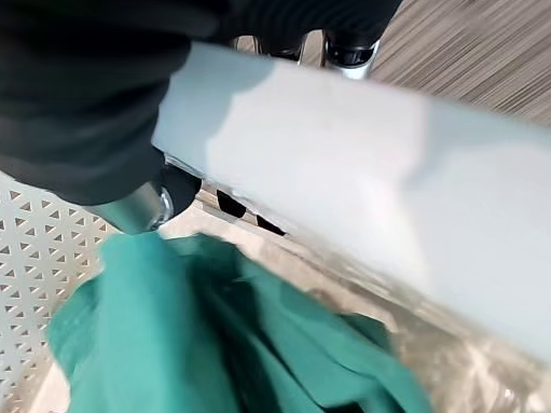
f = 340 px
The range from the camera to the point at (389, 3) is 83 millimeters.
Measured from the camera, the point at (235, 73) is 63 millimeters away.
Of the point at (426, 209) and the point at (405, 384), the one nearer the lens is the point at (426, 209).
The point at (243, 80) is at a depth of 62 millimeters.
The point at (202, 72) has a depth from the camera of 65 millimeters.
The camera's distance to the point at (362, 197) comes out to 57 millimeters.
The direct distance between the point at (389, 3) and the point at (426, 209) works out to 55 millimeters.
